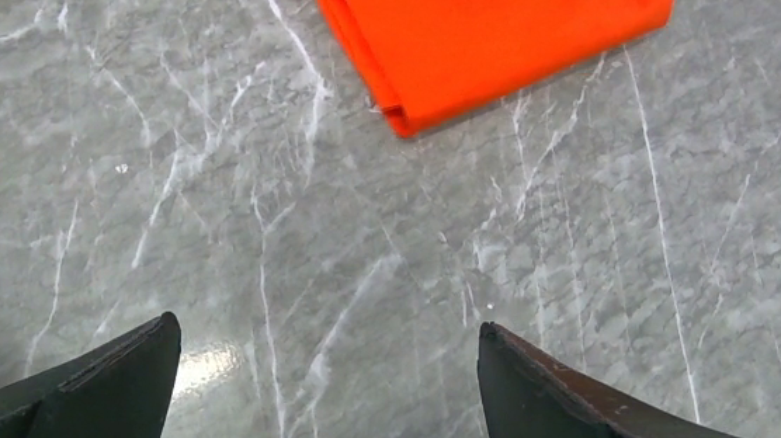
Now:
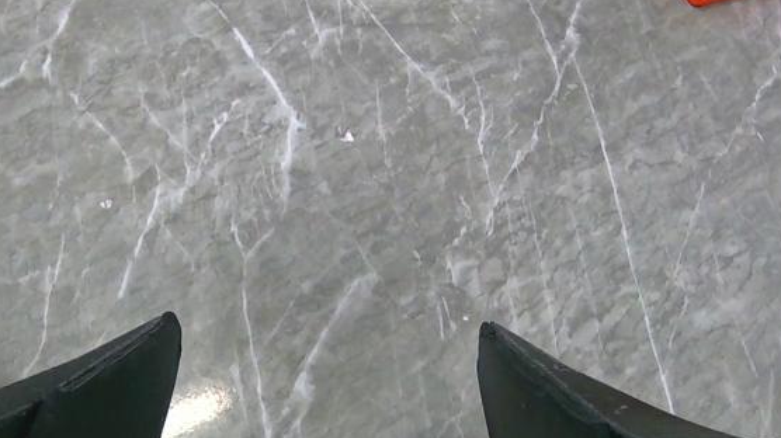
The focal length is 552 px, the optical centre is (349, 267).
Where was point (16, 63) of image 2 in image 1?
[30, 13]
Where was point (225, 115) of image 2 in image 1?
[249, 79]
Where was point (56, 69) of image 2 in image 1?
[73, 21]
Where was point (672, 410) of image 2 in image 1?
[695, 412]
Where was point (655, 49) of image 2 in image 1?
[708, 28]
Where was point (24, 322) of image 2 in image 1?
[35, 288]
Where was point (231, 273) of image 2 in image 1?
[249, 247]
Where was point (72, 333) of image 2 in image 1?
[84, 302]
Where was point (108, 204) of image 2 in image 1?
[124, 168]
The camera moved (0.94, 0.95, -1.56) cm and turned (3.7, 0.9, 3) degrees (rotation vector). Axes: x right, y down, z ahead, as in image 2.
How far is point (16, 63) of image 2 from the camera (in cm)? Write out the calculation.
In image 1: (30, 13)
Lens distortion: small
With the camera's turn undone = (30, 13) rotated by (-3.7, -0.9, -3) degrees = (15, 70)
Disparity in y = 70 - 63 = 7 px, too small to triangulate
Depth ~ 39.2 cm
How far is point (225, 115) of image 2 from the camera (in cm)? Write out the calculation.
In image 1: (249, 79)
Lens distortion: small
With the camera's turn undone = (249, 79) rotated by (-3.7, -0.9, -3) degrees = (233, 123)
Disparity in x = 233 - 225 = 8 px, too small to triangulate
Depth ~ 40.4 cm
